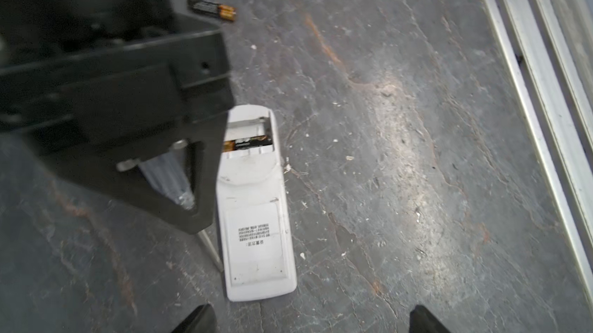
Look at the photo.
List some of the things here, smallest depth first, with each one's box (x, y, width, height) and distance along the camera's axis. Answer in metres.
1. white remote control: [217, 105, 80, 196], 0.187 m
2. black and gold battery: [223, 135, 50, 18], 0.198 m

